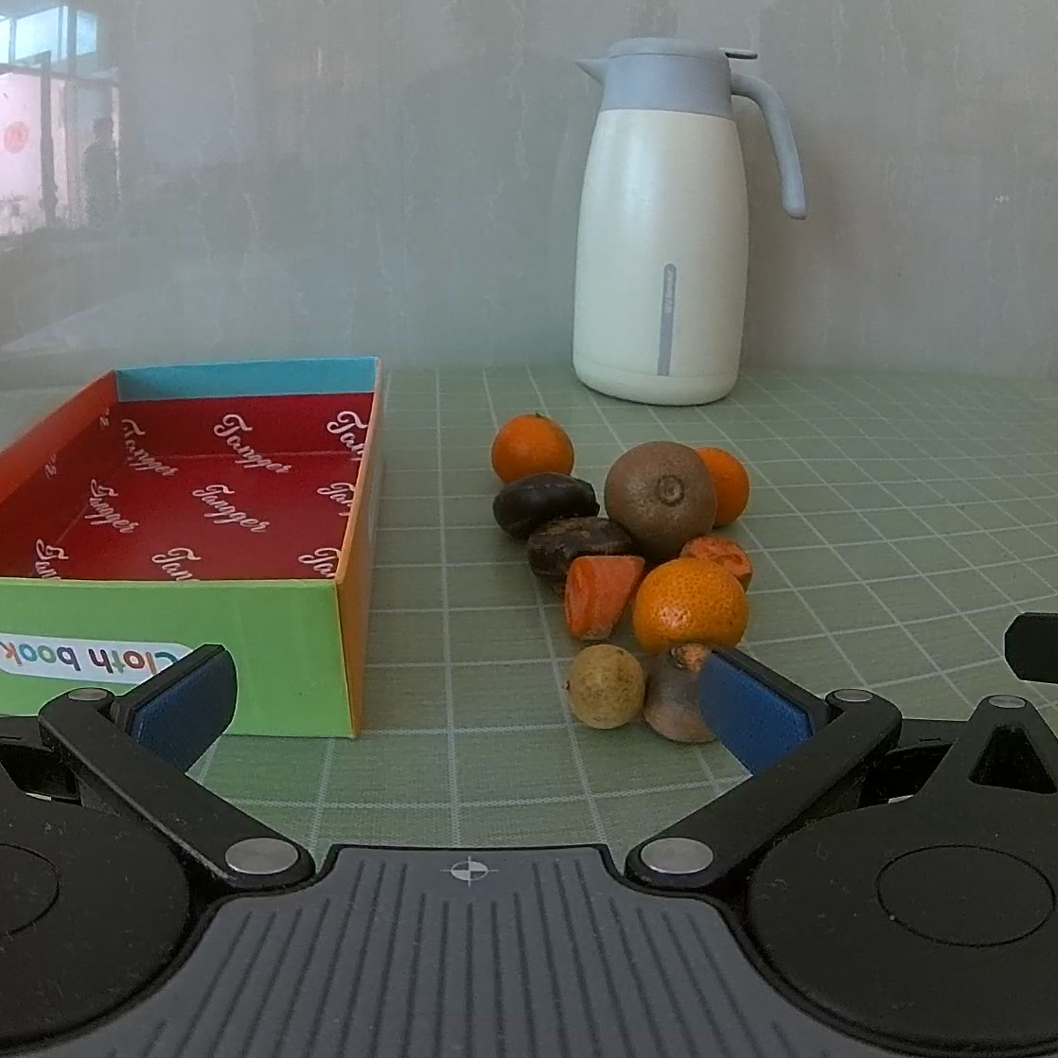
To get rid of the part of the box at x=178, y=508 with a single half-width crop, which side should I cut away, right or left? left
Is it correct to say that the white thermos jug at x=661, y=239 sits nearer to the camera than the brown kiwi at x=661, y=496? no
